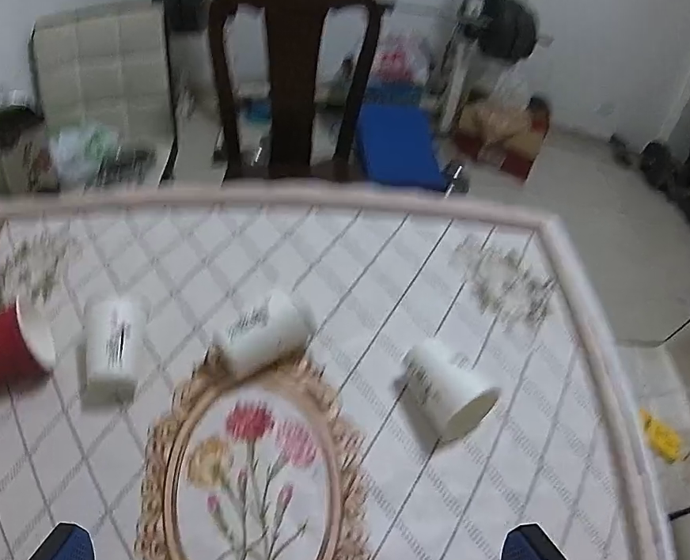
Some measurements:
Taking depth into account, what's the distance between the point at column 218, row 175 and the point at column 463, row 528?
It comes to 174 cm.
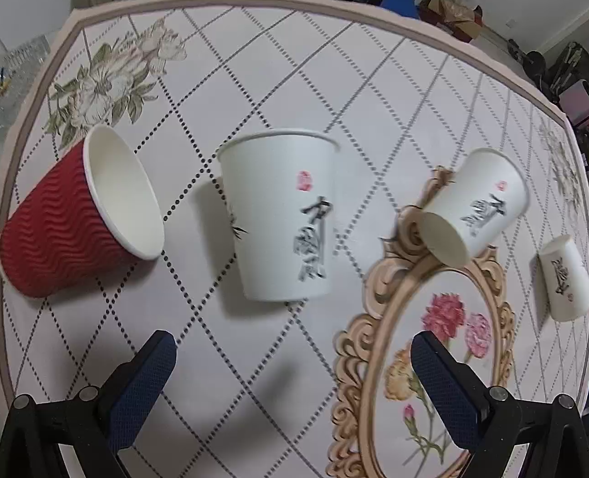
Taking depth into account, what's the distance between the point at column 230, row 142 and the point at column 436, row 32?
It comes to 36 cm.
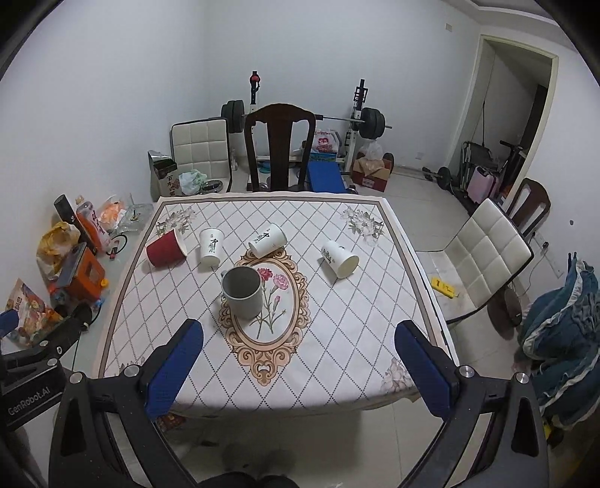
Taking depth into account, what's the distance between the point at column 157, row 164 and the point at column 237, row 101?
It comes to 112 cm.
